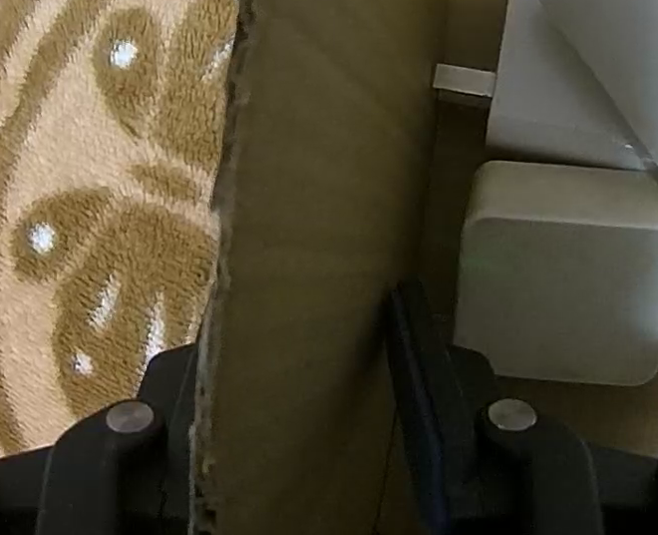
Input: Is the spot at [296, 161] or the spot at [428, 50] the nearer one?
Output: Should be the spot at [296, 161].
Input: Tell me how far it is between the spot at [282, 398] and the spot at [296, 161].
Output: Somewhere around 0.033 meters.
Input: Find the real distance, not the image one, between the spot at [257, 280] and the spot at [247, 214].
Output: Estimated: 0.009 meters.
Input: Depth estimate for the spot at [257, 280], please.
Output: Around 0.072 meters.
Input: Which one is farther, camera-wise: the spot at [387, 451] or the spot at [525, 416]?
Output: My answer is the spot at [387, 451].
